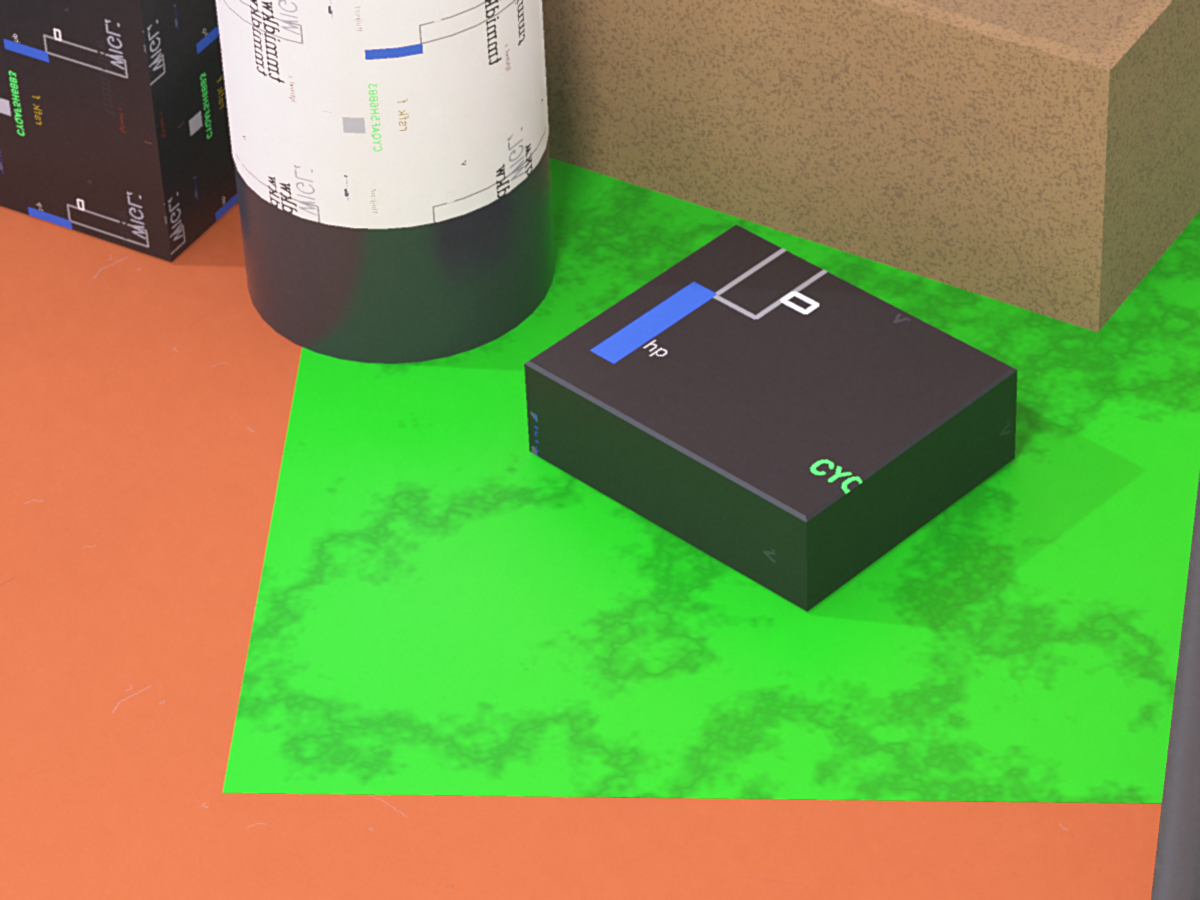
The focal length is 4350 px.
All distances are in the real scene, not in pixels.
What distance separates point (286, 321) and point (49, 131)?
0.265ft

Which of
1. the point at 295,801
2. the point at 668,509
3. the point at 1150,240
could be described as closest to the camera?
the point at 295,801

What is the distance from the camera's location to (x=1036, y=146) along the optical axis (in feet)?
3.344

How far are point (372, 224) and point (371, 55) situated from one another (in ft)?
0.155

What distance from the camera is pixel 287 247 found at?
103.1 cm

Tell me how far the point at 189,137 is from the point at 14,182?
0.053m

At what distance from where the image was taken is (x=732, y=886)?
900 millimetres

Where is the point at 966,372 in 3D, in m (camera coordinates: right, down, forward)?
(0.083, -0.018, 0.987)

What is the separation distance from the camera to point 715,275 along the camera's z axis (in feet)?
3.343

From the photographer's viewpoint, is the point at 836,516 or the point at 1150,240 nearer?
the point at 836,516

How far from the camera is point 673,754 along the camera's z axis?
93.1cm

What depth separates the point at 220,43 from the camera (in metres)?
1.066

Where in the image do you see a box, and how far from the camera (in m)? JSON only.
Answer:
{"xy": [771, 414], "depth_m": 0.977}

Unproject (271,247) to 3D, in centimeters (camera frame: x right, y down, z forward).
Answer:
(-7.8, -4.8, 103.6)

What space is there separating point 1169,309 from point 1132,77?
2.62 inches

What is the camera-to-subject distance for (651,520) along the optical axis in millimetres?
991

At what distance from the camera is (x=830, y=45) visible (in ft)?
3.398

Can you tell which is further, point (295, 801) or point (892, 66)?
point (892, 66)
